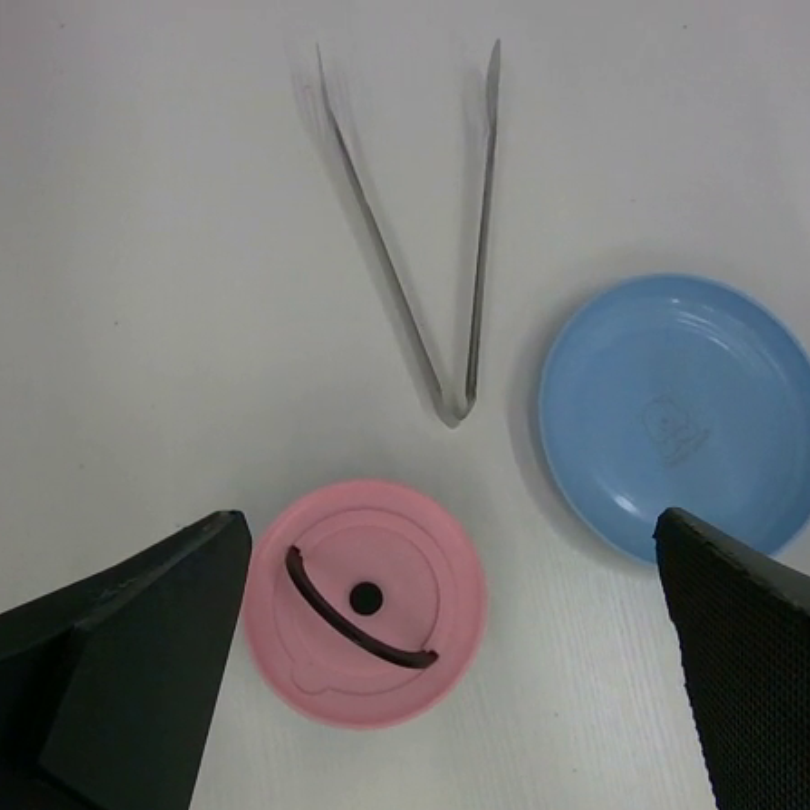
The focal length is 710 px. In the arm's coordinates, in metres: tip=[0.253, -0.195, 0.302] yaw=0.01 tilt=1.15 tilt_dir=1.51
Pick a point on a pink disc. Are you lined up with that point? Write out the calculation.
Pink disc: pixel (386, 553)
Spot straight below the gripper: (385, 590)
Offset right in the image ≈ 0.000 m
Offset up in the image ≈ 0.018 m
Image right, in the arm's axes = (cos(yaw), sin(yaw)) = (cos(0.01), sin(0.01)) = (1.000, 0.010)
Image up, in the arm's axes = (-sin(yaw), cos(yaw)) = (-0.010, 1.000)
Move = offset right * image right + offset up * image up = 0.000 * (1.000, 0.010) + 0.018 * (-0.010, 1.000) = (0.000, 0.018) m
Goal = tip + move = (0.253, -0.195) + (0.000, 0.018) = (0.253, -0.177) m
Distance to move = sqrt(0.000^2 + 0.018^2) = 0.018 m
Lined up (within 0.02 m)? 0.018 < 0.02, so yes
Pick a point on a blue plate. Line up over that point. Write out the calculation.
Blue plate: pixel (680, 399)
Spot straight below the gripper: (385, 590)
Offset right in the image ≈ 0.199 m
Offset up in the image ≈ 0.130 m
Image right, in the arm's axes = (cos(yaw), sin(yaw)) = (cos(0.01), sin(0.01)) = (1.000, 0.010)
Image up, in the arm's axes = (-sin(yaw), cos(yaw)) = (-0.010, 1.000)
Move = offset right * image right + offset up * image up = 0.199 * (1.000, 0.010) + 0.130 * (-0.010, 1.000) = (0.198, 0.132) m
Goal = tip + move = (0.253, -0.195) + (0.198, 0.132) = (0.451, -0.063) m
Distance to move = sqrt(0.198^2 + 0.132^2) = 0.238 m
Already lined up (within 0.02 m)? 0.238 >= 0.02, so no
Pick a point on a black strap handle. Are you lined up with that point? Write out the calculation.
Black strap handle: pixel (419, 660)
Spot straight below the gripper: (385, 590)
Offset right in the image ≈ 0.017 m
Offset up in the image ≈ -0.034 m
Image right, in the arm's axes = (cos(yaw), sin(yaw)) = (cos(0.01), sin(0.01)) = (1.000, 0.010)
Image up, in the arm's axes = (-sin(yaw), cos(yaw)) = (-0.010, 1.000)
Move = offset right * image right + offset up * image up = 0.017 * (1.000, 0.010) + (-0.034) * (-0.010, 1.000) = (0.017, -0.034) m
Goal = tip + move = (0.253, -0.195) + (0.017, -0.034) = (0.270, -0.229) m
Distance to move = sqrt(0.017^2 + (-0.034)^2) = 0.038 m
Lined up (within 0.02 m)? 0.038 >= 0.02, so no
